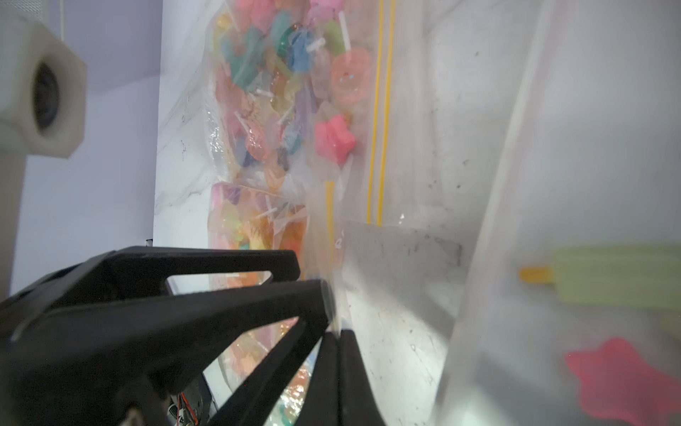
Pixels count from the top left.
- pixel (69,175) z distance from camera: 419 mm
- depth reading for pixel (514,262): 80 mm
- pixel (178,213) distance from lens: 367 mm
